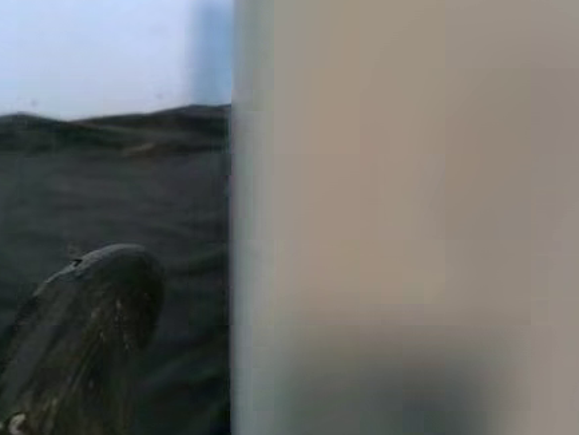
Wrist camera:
If I'm looking through this camera, how far away is pixel 43,312? Use a full sentence. Pixel 43,312 appears at a camera distance of 6.9cm.
If I'm looking through this camera, how far away is pixel 47,323? Use a full sentence. Pixel 47,323 appears at a camera distance of 6.8cm.
If I'm looking through this camera, how far away is pixel 34,428? Use a full sentence. Pixel 34,428 appears at a camera distance of 5.8cm.
If I'm looking through this camera, how far away is pixel 75,355? Use a full sentence. Pixel 75,355 appears at a camera distance of 6.5cm.
If I'm looking through this camera, how far away is pixel 16,194? Use a full sentence. Pixel 16,194 appears at a camera distance of 38.8cm.
If I'm looking through this camera, how far away is pixel 82,354? Use a full sentence. Pixel 82,354 appears at a camera distance of 6.6cm.
